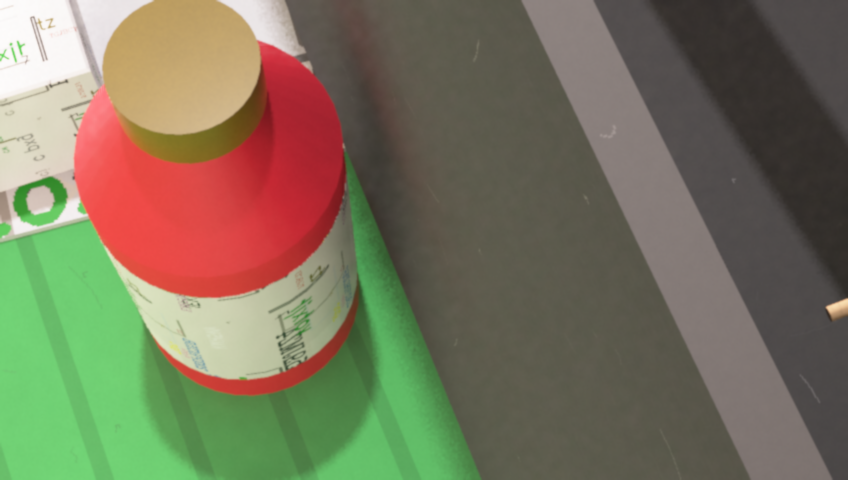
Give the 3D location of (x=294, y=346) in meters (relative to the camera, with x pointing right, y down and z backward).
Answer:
(-0.032, 0.026, -0.363)

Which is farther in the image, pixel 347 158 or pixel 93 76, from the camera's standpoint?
pixel 347 158

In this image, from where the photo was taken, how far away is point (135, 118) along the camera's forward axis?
27.7 cm

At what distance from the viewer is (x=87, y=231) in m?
0.407

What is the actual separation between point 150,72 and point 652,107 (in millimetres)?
177

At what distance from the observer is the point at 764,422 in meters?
0.159

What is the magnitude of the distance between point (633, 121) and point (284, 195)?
142 mm

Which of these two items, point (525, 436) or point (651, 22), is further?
point (651, 22)

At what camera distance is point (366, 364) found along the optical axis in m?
0.393

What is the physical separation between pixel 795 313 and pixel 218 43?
0.606 ft

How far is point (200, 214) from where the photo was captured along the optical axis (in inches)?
11.73

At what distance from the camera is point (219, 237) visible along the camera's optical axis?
30.2cm

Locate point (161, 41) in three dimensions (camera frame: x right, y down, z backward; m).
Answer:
(-0.050, -0.038, -0.283)

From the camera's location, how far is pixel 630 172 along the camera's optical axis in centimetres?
17.0

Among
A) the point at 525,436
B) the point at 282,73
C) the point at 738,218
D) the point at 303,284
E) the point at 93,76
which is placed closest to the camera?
the point at 525,436

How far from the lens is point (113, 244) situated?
1.016 ft

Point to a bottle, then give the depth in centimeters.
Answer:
[221,197], 29.6 centimeters

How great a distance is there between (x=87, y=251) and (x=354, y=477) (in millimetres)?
97
